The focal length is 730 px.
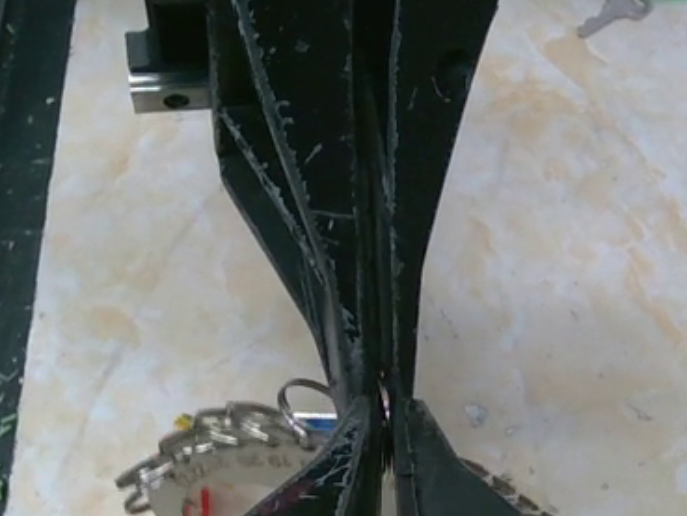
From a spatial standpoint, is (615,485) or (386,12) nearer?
(386,12)

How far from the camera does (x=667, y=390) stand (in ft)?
0.903

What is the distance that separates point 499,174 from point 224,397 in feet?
0.511

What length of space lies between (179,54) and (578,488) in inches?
7.69

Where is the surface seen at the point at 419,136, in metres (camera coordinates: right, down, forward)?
(0.014, -0.022, 0.135)

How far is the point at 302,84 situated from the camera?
4.95 inches

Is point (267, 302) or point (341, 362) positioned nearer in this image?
point (341, 362)

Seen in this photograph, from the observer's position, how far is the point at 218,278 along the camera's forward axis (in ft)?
0.967

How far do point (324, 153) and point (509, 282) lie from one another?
0.183 metres

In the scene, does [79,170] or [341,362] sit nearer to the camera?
[341,362]

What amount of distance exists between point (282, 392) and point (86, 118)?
162 millimetres

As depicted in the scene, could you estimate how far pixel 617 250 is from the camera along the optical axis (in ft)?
1.011

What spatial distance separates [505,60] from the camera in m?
0.364

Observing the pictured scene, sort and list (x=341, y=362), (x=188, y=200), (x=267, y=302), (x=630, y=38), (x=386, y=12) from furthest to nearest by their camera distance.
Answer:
(x=630, y=38)
(x=188, y=200)
(x=267, y=302)
(x=341, y=362)
(x=386, y=12)

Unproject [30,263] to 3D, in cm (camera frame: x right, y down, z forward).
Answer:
(-12.8, 0.3, 31.3)

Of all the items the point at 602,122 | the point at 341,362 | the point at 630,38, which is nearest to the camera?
the point at 341,362

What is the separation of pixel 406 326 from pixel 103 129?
0.229 meters

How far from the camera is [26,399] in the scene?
0.267 meters

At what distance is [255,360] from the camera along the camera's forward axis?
277 mm

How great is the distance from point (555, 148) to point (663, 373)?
0.116m

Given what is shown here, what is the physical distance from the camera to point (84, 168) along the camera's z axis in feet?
1.052

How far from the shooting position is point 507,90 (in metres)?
0.354

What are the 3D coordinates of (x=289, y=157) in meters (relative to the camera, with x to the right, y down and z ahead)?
(-0.009, -0.017, 0.132)
